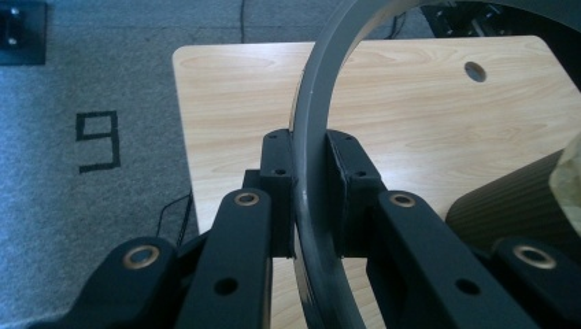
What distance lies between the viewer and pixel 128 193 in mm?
930

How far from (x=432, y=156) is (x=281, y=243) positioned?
444mm

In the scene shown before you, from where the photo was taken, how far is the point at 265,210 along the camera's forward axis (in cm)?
7.1

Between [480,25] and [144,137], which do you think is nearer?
[144,137]

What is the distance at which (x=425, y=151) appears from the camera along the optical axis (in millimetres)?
468

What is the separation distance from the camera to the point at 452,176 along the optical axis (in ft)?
1.515

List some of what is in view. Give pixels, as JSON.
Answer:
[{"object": "ring", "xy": [315, 124]}]

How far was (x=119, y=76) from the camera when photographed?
107.7cm

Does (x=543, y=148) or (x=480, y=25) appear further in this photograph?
(x=480, y=25)

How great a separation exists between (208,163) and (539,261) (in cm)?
35.3

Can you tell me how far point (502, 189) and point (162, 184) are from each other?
909 millimetres

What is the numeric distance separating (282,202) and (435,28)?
1.861 m

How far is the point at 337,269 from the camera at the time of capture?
8.4 cm

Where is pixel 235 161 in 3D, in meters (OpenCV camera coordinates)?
(-0.072, -0.005, 0.388)

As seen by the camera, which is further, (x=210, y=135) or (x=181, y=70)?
(x=181, y=70)

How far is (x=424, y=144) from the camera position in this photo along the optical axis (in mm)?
473

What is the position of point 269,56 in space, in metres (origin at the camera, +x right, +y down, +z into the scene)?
(-0.033, -0.170, 0.468)

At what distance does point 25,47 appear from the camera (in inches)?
40.52
